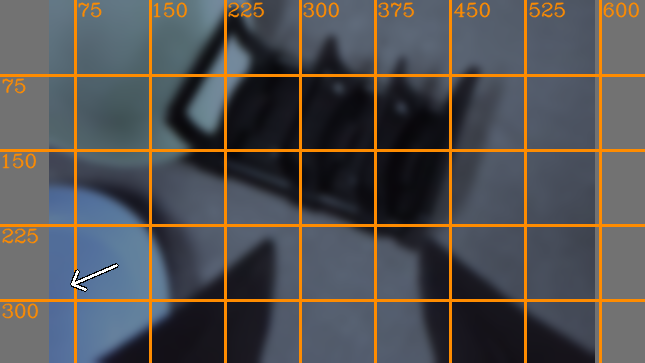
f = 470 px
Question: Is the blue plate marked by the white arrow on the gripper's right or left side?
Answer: left

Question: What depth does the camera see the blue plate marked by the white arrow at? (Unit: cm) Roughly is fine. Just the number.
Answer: 35

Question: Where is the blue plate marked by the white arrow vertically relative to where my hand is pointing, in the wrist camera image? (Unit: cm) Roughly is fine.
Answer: down 15

